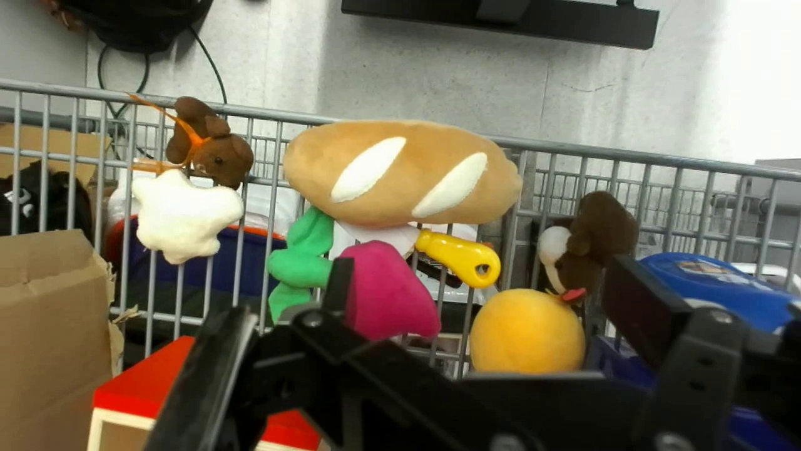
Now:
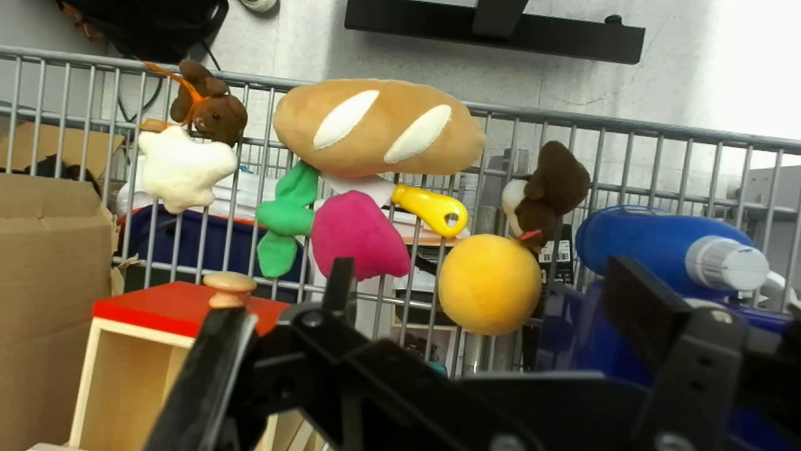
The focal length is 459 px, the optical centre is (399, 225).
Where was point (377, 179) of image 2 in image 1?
[400, 225]
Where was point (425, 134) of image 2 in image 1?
[458, 187]
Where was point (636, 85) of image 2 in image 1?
[646, 70]
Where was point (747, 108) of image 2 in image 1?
[761, 93]
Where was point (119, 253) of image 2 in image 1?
[116, 303]
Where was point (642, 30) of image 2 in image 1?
[656, 13]
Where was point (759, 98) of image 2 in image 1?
[773, 83]
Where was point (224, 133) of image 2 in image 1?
[228, 177]
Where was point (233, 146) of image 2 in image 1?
[237, 188]
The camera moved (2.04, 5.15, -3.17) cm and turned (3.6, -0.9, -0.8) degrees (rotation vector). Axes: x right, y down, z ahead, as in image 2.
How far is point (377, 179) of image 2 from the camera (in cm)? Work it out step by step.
Same point in image 1: (400, 225)
Lens distortion: small
With the camera's turn undone = (400, 225) rotated by (-3.6, 0.9, 0.8) degrees = (407, 254)
Parallax in y = 254 - 179 = 75 px
Pixels from centre = 254 - 225 = 29 px
Depth = (focal length · move down - pixels from centre · move ahead) / parallax = (459 · 5.15 - 29 · (-3.17)) / 75 = (2363.85 - (-91.93)) / 75 = 2455.78 / 75 = 32.7 cm
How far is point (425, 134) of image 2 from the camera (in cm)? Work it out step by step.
Same point in image 1: (458, 187)
Lens distortion: small
With the camera's turn undone = (458, 187) rotated by (-3.6, 0.9, 0.8) degrees = (465, 217)
Parallax in y = 217 - 134 = 83 px
Pixels from centre = 217 - 225 = -8 px
Depth = (focal length · move down - pixels from centre · move ahead) / parallax = (459 · 5.15 - (-8) · (-3.17)) / 83 = (2363.85 - 25.36) / 83 = 2338.49 / 83 = 28.2 cm
